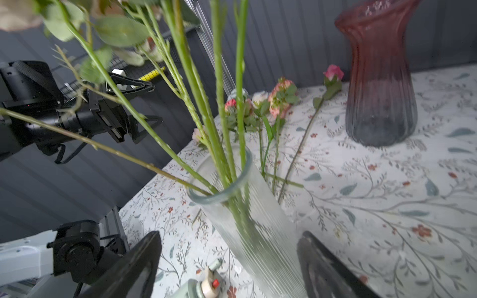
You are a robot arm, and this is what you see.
With depth measured from the camera, does `depth(the dark red ribbed vase located at (381, 109)) < depth(the stem located at (87, 47))` hold? no
Using screen coordinates where y increases downward, is the dy needed to move a cursor from the stem located at (87, 47) to the dark red ribbed vase located at (381, 109) negative or positive? positive
To close the gap between the dark red ribbed vase located at (381, 109) and the stem located at (87, 47) by moving only the dark red ribbed vase located at (381, 109), which way should the arm slide it in the image, right or left? left
If you slide a card upward over the picture from the bottom, which of the dark red ribbed vase located at (381, 109) or the stem located at (87, 47) disappears sooner? the dark red ribbed vase
Swiping on a touchscreen showing this image from the stem located at (87, 47) straight over to the dark red ribbed vase located at (381, 109), would the swipe go right or left? right
